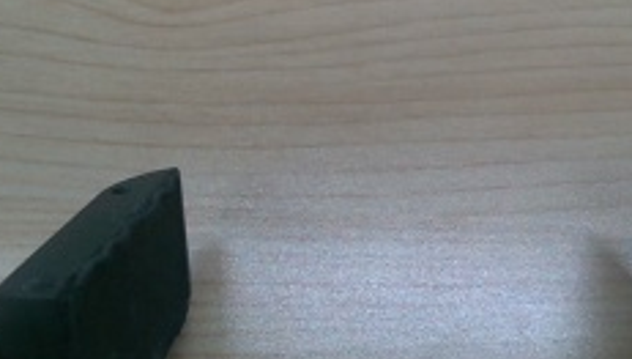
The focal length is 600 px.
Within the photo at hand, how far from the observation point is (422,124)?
12.1 centimetres

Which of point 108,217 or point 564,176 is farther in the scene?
point 564,176

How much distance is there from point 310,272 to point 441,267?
2.4 centimetres

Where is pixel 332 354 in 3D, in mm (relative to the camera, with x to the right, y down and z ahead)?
(3, 30, 101)

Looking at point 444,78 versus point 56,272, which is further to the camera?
point 444,78

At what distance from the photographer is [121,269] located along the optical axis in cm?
7.3

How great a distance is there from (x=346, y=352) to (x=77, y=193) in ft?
0.20

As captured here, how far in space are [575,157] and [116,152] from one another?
0.303ft

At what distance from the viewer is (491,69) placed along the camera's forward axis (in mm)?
126

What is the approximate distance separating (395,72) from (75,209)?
7.0 centimetres

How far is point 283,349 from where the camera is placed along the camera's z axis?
102mm

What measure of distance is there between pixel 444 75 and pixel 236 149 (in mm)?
47

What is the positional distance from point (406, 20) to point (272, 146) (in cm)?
4.4

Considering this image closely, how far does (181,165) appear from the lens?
0.394ft

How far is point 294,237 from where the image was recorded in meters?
0.11

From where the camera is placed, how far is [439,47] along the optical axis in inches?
5.12

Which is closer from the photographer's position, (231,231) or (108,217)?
(108,217)

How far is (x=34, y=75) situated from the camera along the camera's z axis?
13.2 cm

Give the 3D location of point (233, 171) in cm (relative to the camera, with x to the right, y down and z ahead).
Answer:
(-1.6, -0.2, 11.9)

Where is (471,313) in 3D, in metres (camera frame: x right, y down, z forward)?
(0.028, 0.024, 0.103)

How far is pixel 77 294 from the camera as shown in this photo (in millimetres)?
64
